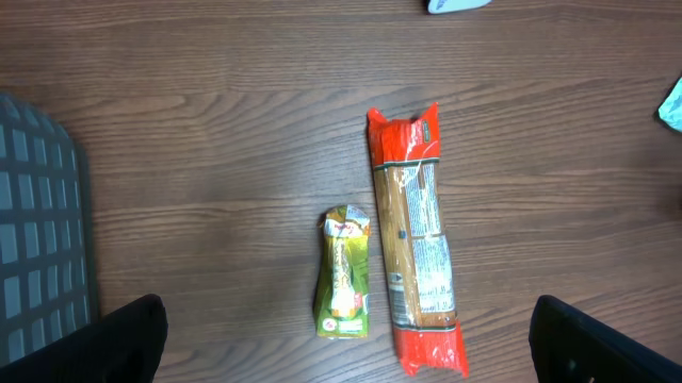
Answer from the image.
closer to camera: point 303,287 or point 622,27? Answer: point 303,287
closer to camera: point 610,102 or point 420,283? Answer: point 420,283
closer to camera: point 302,285 or point 64,249? Answer: point 64,249
For this image, determine the depth of point 366,33. Use centimeters. Digits only. Answer: 41.8
